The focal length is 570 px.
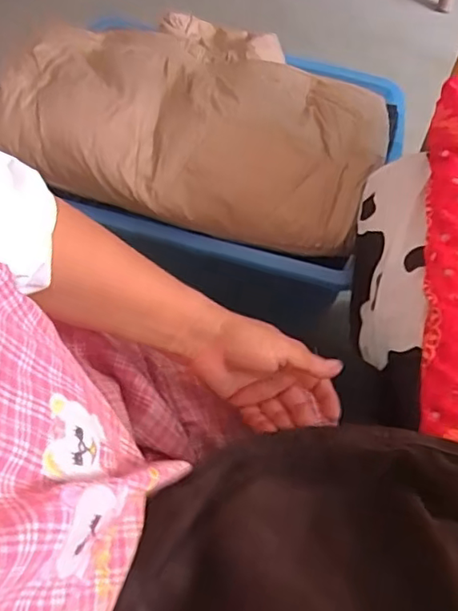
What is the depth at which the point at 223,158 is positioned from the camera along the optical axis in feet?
2.455

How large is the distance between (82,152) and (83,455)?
0.530 metres

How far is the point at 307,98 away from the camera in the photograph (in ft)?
2.671

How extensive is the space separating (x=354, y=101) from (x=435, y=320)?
1.435ft

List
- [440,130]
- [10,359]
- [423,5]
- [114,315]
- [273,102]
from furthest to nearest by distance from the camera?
[423,5], [273,102], [440,130], [114,315], [10,359]

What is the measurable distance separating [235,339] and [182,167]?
357 millimetres

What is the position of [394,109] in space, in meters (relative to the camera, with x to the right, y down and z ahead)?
(0.272, -0.323, 0.906)

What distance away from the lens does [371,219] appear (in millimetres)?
713

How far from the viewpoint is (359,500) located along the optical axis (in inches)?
16.24

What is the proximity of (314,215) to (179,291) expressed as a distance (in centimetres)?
34.1

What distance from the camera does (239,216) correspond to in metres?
0.767

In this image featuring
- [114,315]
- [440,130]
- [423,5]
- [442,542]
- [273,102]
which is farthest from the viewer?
[423,5]

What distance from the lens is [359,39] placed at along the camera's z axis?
162.1 centimetres

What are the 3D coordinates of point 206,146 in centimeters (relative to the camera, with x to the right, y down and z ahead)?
(-2.9, -21.1, 74.5)

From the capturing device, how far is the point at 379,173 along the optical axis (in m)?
0.746

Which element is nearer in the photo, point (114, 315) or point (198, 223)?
point (114, 315)

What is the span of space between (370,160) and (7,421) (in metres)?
0.662

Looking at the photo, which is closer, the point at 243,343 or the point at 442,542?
the point at 442,542

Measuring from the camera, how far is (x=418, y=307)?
0.613 meters

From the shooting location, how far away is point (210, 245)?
78.2cm

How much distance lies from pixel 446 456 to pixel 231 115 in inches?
20.64

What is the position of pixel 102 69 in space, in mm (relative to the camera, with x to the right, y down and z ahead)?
(-187, -349, 823)

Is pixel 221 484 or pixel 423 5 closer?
pixel 221 484
